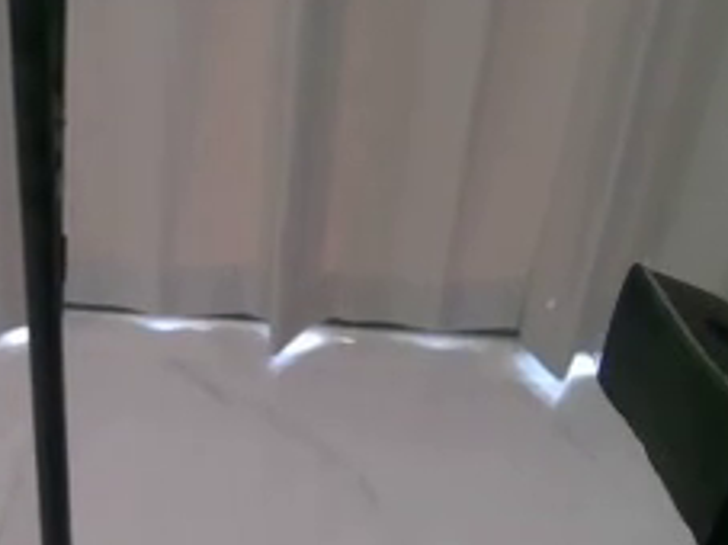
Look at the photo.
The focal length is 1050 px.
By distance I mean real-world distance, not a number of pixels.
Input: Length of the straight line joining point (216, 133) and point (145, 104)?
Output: about 10 cm
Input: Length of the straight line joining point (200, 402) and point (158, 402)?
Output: about 6 cm
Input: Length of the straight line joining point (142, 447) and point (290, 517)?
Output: about 21 cm
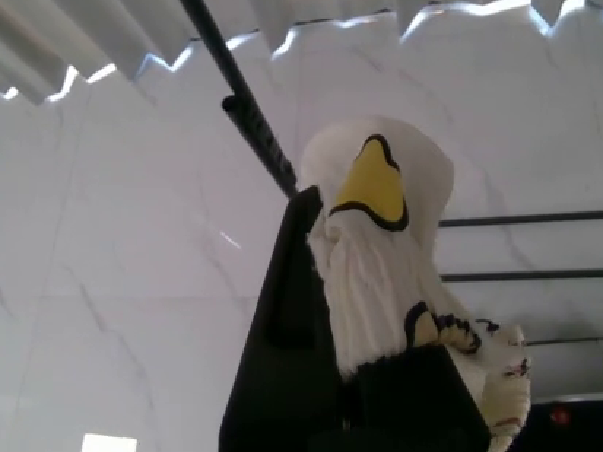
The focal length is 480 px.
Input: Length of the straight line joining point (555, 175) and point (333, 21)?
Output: about 80 cm
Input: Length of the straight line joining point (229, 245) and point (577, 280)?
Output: about 87 cm
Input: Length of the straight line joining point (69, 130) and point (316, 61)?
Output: about 88 cm
